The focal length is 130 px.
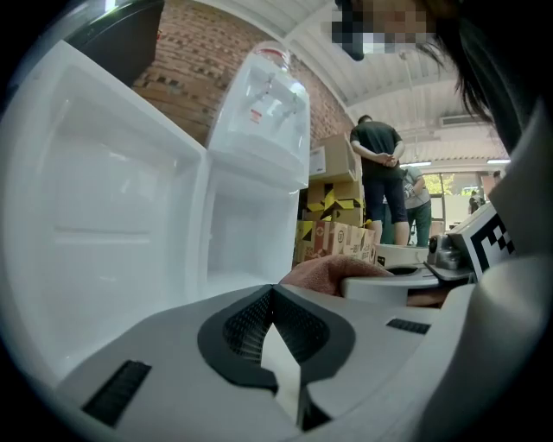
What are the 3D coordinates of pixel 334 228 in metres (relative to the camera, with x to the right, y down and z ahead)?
(0.209, 0.031, 0.444)

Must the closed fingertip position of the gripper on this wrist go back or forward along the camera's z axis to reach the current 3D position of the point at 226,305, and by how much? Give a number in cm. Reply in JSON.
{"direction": "back", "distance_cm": 4.0}

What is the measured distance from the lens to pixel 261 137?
0.26 metres

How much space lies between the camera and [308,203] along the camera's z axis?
73.5 cm

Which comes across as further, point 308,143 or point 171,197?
point 308,143

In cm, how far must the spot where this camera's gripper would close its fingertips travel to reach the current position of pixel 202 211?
20.3

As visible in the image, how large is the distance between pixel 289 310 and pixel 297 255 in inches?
20.17

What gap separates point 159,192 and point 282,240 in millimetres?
337

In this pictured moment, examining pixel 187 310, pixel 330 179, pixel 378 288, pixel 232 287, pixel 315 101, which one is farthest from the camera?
pixel 315 101

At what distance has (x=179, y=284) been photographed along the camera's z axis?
0.19m

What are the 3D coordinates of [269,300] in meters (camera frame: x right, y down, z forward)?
(-0.006, 0.065, 0.095)

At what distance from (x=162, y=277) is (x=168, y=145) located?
0.22 meters

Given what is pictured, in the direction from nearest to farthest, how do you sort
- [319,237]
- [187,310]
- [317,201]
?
[187,310], [319,237], [317,201]

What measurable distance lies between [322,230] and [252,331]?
1.487ft

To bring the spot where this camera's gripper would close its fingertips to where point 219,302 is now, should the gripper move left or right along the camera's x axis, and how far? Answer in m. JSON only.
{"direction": "left", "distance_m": 0.045}

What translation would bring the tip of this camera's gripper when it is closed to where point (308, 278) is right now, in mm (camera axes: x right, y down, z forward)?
(27, 10, 22)

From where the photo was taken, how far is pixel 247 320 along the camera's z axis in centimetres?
6.8

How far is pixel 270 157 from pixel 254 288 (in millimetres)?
278

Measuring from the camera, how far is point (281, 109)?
35.6 centimetres

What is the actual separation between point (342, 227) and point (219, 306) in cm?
50.1

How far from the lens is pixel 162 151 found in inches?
6.18

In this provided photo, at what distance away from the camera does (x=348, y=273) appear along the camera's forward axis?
0.13 metres

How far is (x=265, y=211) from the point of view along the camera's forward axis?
19.13 inches

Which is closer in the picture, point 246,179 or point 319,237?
point 246,179

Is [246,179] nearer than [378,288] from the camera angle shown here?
No

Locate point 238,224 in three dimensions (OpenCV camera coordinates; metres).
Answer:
(-0.139, 0.019, 0.470)

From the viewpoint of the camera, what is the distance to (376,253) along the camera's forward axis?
1.755 feet
